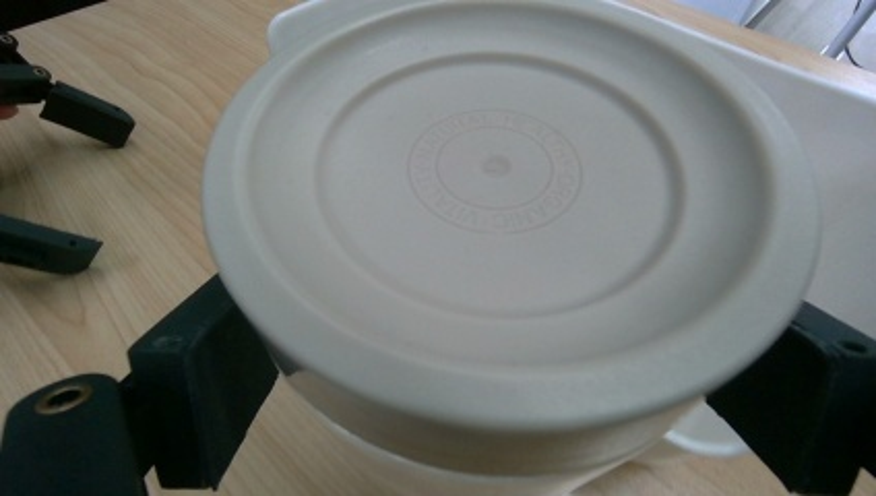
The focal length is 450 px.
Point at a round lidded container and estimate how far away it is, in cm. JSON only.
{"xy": [505, 226], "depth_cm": 7.0}
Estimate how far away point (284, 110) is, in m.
0.077
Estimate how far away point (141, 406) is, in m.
0.064
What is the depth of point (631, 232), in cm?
6.9
